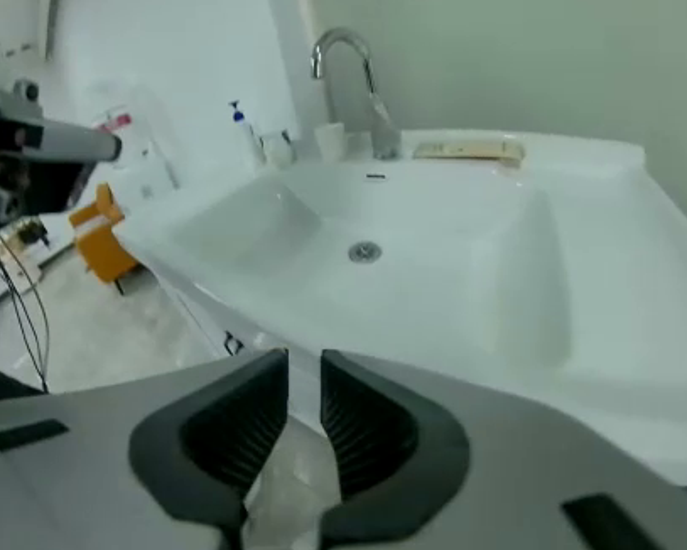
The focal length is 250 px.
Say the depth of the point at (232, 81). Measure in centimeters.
Approximately 60.7 centimeters.

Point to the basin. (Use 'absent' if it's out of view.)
(367, 248)

